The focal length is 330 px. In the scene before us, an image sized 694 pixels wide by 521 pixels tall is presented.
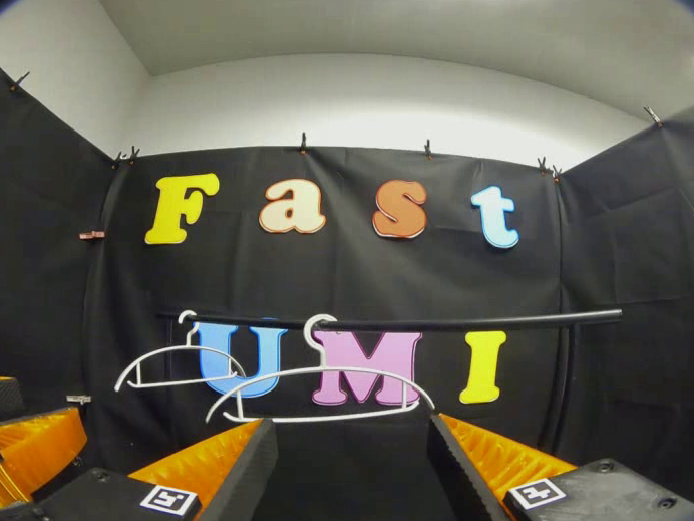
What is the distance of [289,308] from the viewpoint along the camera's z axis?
1019mm

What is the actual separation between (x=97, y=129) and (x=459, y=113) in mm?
2086

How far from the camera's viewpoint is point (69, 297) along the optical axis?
83.8 centimetres

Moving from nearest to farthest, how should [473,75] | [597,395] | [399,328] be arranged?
[399,328]
[597,395]
[473,75]

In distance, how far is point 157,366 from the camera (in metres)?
0.926

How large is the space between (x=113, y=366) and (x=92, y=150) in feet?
3.253

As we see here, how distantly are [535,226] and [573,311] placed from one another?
422mm

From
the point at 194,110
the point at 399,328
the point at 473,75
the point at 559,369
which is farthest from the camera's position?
the point at 473,75

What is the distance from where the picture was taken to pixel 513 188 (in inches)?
47.78

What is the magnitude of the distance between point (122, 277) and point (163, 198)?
0.382 metres

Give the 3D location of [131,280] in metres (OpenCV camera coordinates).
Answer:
(-0.798, 0.076, 0.998)

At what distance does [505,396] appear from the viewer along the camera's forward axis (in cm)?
93.1

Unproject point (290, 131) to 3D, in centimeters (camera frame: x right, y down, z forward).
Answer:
(-29.2, -76.5, 153.1)

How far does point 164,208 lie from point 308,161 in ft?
1.961

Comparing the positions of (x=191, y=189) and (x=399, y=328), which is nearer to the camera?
(x=399, y=328)

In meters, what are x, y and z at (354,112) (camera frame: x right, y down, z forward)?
(0.042, -0.926, 1.608)

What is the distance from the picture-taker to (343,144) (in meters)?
1.260

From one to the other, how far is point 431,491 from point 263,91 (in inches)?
92.03

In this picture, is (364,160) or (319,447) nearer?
(319,447)

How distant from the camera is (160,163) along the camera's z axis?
1.144 m

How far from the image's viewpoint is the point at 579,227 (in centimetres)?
108.5

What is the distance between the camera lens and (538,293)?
42.05 inches

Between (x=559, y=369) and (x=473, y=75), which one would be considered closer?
(x=559, y=369)
